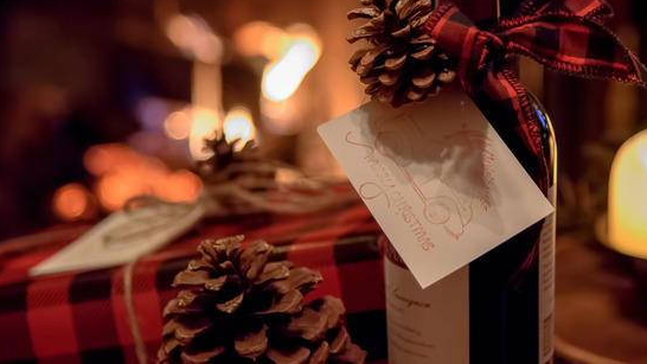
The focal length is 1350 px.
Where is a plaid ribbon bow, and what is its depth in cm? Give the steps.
Position in the image: (540, 39)
Edge pixels: (443, 51), (619, 42)
Size in pixels = √((619 - 443)² + (51 - 42)²) = 176 px
Actual size ≈ 8.2 cm
Depth = focal length · actual size / size in pixels = 1350 · 8.2 / 176 = 62.9 cm
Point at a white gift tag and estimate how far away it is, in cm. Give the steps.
Position in the image: (434, 179)
Edge pixels: (337, 117), (514, 234)
Size in pixels = √((514 - 337)² + (234 - 117)²) = 212 px
Actual size ≈ 9.8 cm
Depth = focal length · actual size / size in pixels = 1350 · 9.8 / 212 = 62.4 cm
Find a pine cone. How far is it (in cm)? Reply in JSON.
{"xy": [397, 46], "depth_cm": 61.0}
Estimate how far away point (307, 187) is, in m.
0.820
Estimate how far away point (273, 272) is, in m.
0.631
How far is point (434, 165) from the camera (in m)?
0.627
